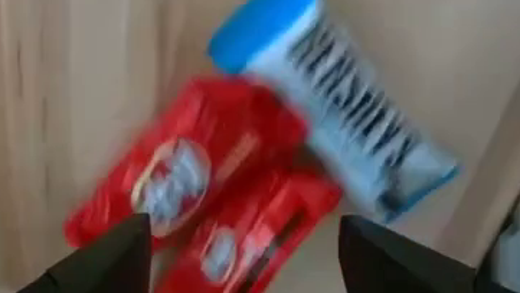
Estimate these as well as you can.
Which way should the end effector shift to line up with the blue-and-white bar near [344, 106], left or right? right
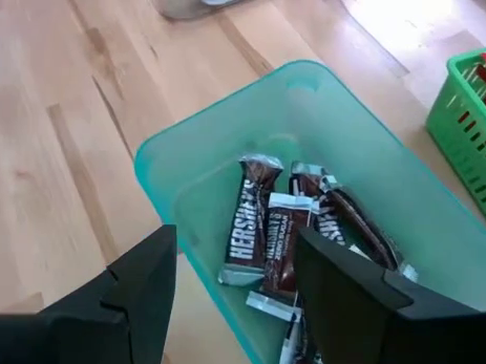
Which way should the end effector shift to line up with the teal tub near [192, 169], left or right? left
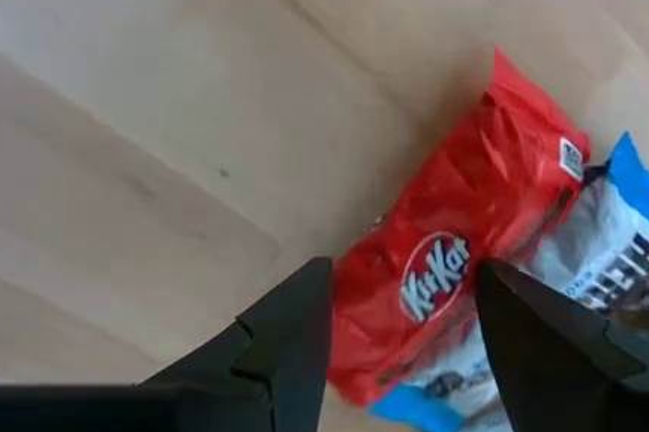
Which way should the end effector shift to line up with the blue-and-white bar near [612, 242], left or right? right
